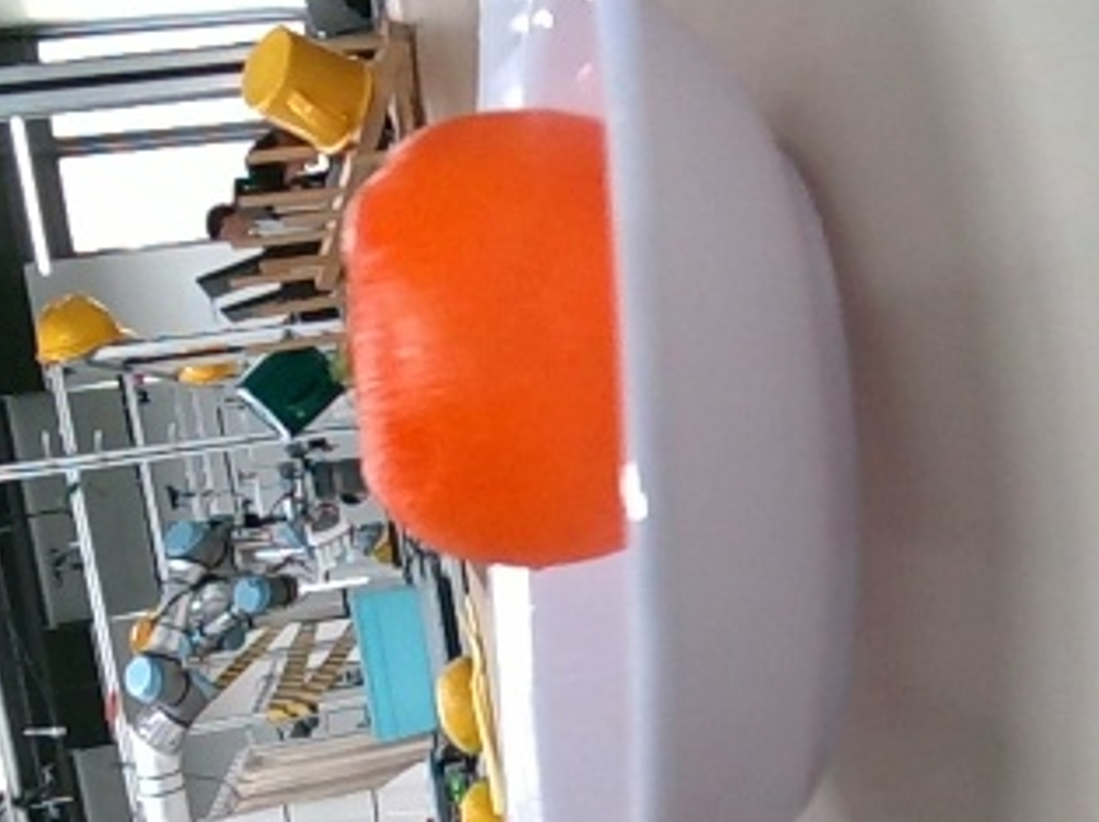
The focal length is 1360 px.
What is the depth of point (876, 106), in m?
0.164
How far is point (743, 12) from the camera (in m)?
0.204
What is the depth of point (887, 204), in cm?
16.5
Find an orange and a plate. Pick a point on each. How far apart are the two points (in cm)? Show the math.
Orange: at (484, 323), depth ~ 19.2 cm
Plate: at (670, 673), depth ~ 12.3 cm
Gap across the image ~ 5.2 cm
Depth gap = 19.2 - 12.3 = 6.9 cm
Distance = sqrt(gap across the image**2 + depth gap**2) = sqrt(5.2**2 + 6.9**2) = 8.6 cm
